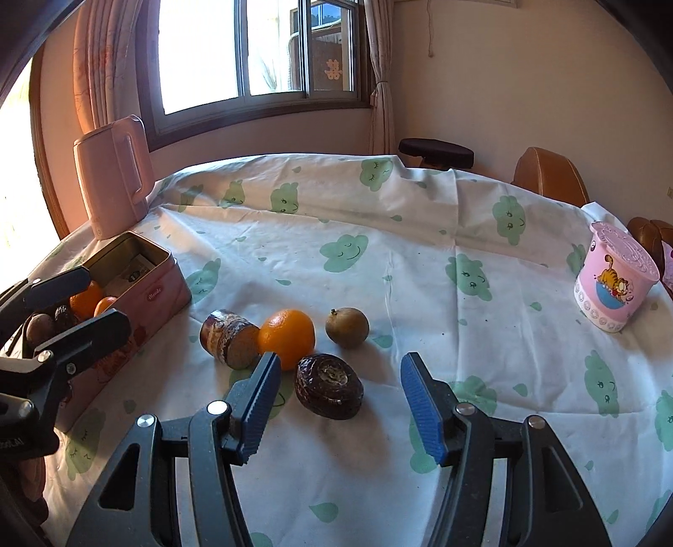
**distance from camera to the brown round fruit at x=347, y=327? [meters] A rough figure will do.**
Around 0.16 meters

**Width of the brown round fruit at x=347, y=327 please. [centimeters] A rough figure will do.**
Around 3 centimeters

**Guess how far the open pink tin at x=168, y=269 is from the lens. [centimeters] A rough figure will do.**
Around 18 centimeters

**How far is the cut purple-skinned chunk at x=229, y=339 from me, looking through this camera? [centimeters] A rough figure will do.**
Around 14 centimeters

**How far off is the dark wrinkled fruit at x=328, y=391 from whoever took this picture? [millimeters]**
Around 122 millimeters

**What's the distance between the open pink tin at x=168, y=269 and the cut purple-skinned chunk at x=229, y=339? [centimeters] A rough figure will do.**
Around 10 centimeters

